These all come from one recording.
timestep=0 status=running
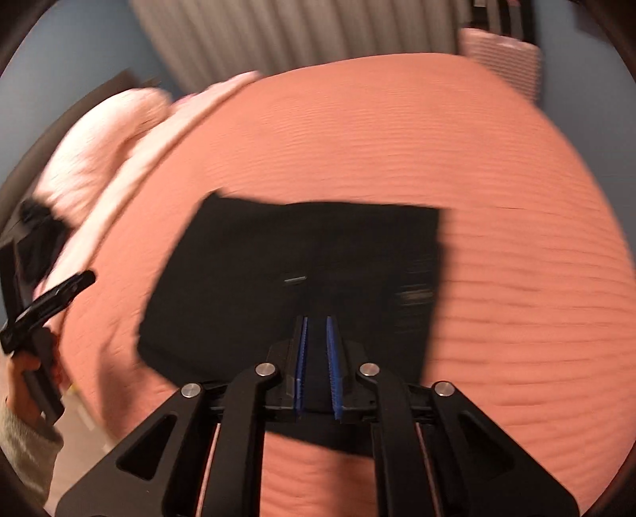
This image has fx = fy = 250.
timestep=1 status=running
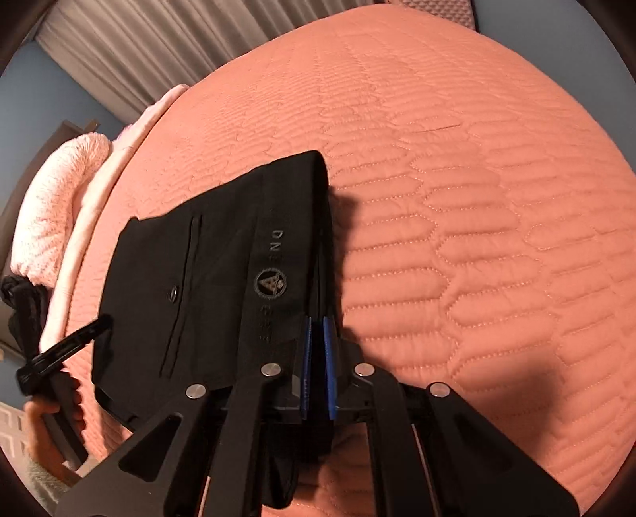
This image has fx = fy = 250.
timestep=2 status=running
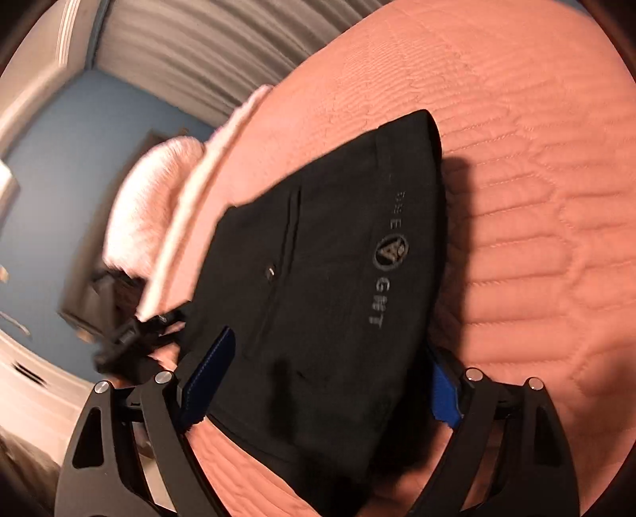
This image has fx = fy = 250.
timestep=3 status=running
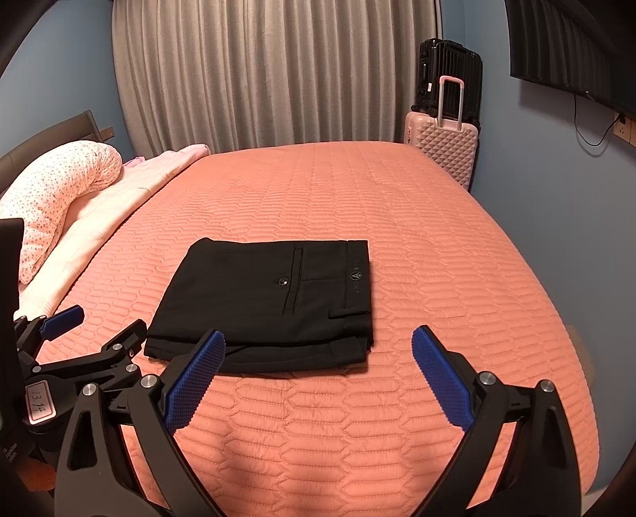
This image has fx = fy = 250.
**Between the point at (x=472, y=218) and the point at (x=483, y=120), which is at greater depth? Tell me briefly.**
That's the point at (x=483, y=120).

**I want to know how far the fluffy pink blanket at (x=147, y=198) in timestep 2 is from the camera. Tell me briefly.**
Maybe 34.6 in.

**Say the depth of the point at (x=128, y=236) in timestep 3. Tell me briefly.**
21.6 in or so.

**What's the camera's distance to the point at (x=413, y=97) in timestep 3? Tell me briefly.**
Estimated at 50.8 in.

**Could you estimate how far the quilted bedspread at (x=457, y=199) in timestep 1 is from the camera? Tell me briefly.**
About 5.3 in.

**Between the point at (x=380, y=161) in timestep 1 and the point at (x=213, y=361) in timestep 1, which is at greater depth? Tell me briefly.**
The farther one is the point at (x=380, y=161) in timestep 1.

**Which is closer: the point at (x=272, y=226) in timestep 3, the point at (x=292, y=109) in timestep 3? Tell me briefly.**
The point at (x=272, y=226) in timestep 3, it seems.

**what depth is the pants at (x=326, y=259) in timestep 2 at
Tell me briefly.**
I'd say 5.8 in.

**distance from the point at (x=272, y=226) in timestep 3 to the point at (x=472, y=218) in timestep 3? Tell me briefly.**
Looks like 20.3 in.

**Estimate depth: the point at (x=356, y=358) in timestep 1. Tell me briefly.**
Somewhere near 3.4 in.

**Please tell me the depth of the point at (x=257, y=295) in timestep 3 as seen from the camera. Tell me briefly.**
Maybe 13.0 in.

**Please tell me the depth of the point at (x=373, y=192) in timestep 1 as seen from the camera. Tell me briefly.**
Roughly 6.4 in from the viewpoint.

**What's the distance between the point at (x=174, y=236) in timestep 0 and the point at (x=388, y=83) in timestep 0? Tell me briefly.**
Just about 26.6 in.

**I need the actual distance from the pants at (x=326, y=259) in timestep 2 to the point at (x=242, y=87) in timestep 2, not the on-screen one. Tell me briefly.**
Straight line: 76.7 in.

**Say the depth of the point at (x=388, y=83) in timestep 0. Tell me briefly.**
Around 21.2 in.

